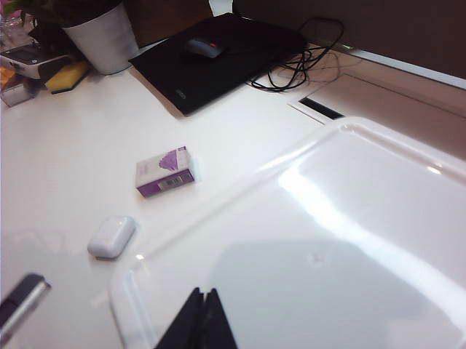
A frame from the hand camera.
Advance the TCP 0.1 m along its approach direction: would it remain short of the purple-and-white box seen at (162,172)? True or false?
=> True.
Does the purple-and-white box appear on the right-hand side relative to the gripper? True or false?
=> False.
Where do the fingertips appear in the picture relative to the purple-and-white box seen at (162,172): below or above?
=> Below.
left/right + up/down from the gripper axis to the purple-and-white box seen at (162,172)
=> 0.096 m left and 0.147 m down.
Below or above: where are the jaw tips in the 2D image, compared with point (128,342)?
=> Above.
